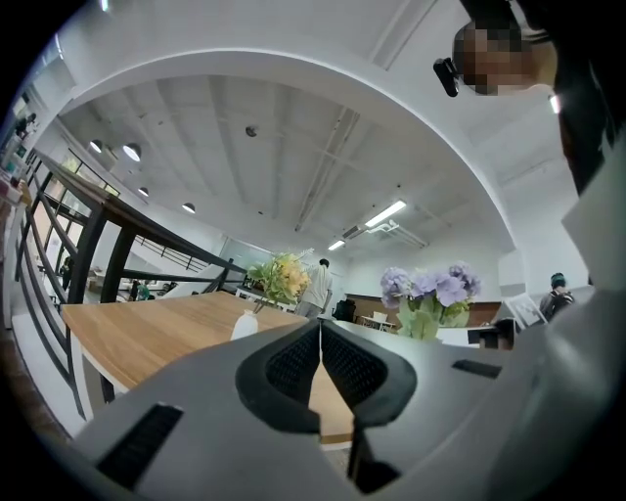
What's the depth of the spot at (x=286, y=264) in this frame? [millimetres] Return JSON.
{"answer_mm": 324}

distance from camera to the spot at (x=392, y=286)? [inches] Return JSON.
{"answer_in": 8.7}

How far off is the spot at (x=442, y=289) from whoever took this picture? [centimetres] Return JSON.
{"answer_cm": 16.6}

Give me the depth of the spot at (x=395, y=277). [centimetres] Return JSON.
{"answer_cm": 21.7}

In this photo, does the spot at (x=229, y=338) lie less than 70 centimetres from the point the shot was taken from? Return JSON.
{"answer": true}

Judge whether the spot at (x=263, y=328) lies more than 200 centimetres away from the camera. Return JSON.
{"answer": false}

